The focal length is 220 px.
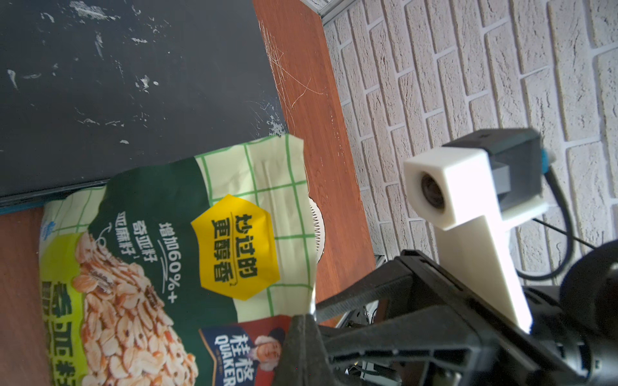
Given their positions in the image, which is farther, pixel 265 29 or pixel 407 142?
pixel 407 142

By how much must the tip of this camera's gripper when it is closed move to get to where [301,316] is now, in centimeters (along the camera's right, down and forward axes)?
(-0.1, -0.6, -0.8)

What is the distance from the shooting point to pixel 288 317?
9.3 cm

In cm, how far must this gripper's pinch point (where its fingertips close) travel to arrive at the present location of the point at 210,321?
4.3

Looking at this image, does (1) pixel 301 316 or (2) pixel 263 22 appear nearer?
(1) pixel 301 316

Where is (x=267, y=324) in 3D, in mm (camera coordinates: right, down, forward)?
(-16, 51, 94)

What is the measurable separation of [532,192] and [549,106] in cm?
54.5

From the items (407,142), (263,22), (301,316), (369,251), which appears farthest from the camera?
(369,251)

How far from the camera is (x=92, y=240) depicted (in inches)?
4.75

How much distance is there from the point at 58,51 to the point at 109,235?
0.159m

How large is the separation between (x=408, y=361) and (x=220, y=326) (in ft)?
0.292

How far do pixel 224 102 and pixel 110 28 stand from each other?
113 mm

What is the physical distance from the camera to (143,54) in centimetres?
21.2

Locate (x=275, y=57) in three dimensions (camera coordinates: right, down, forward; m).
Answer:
(-0.059, -0.267, 0.437)

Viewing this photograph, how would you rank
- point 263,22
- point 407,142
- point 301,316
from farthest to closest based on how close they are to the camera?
point 407,142 > point 263,22 > point 301,316

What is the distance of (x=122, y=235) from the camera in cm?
11.4

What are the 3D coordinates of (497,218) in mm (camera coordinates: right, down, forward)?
(86, 8, 96)

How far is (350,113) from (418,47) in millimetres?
224

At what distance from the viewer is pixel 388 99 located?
2.000 ft

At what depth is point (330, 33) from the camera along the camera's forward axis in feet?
2.197

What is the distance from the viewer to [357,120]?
0.672m

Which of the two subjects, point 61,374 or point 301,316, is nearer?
point 301,316

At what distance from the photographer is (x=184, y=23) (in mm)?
249

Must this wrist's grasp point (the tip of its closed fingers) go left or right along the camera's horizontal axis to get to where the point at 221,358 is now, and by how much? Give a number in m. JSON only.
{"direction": "left", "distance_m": 0.037}

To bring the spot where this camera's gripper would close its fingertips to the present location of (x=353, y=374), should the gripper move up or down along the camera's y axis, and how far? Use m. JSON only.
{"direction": "down", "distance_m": 0.045}

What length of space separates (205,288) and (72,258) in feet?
0.289

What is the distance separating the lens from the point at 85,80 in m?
0.176
